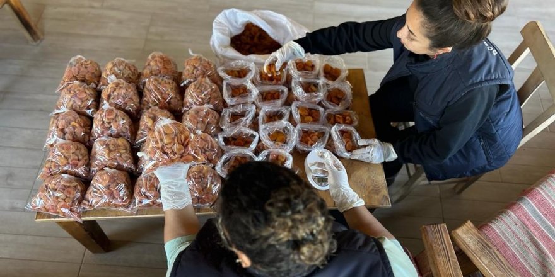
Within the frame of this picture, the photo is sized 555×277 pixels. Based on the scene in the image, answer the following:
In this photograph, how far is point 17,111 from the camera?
2018 mm

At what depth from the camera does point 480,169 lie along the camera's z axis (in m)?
1.47

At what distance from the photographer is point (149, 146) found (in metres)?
1.17

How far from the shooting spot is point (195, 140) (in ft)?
4.08

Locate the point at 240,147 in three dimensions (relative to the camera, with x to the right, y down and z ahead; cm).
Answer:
(-13, 3, 132)

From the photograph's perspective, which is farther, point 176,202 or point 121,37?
point 121,37

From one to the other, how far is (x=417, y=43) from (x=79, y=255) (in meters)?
1.62

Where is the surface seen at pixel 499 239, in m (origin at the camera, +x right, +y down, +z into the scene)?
(0.69, 0.32, 1.17)

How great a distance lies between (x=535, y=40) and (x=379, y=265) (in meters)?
1.01

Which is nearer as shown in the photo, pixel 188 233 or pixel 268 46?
pixel 188 233

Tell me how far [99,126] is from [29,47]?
1.39 metres

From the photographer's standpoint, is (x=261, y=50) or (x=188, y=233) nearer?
(x=188, y=233)

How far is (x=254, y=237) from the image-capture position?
0.66 meters

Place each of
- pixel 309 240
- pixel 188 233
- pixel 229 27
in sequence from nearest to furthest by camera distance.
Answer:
pixel 309 240, pixel 188 233, pixel 229 27

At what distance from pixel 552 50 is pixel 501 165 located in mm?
467

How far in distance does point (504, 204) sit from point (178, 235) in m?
1.64

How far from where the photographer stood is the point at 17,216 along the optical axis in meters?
1.73

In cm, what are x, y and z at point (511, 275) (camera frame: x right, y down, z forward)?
(61, 36, 98)

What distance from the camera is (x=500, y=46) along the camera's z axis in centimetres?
245

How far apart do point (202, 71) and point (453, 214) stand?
1.38m

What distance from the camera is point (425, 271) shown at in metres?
1.07

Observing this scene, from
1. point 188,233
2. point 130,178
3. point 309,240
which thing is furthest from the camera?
point 130,178

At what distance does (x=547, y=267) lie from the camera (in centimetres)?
115
